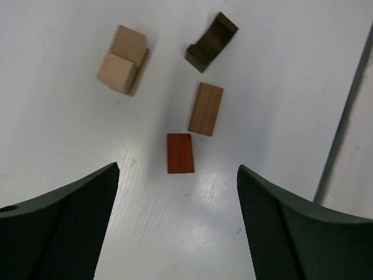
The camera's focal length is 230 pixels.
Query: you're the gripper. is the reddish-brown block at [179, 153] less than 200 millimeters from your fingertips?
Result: Yes
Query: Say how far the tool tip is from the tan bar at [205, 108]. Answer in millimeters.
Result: 137 millimeters
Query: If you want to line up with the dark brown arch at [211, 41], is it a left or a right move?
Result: Right
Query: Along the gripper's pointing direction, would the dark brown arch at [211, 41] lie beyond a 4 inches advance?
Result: Yes
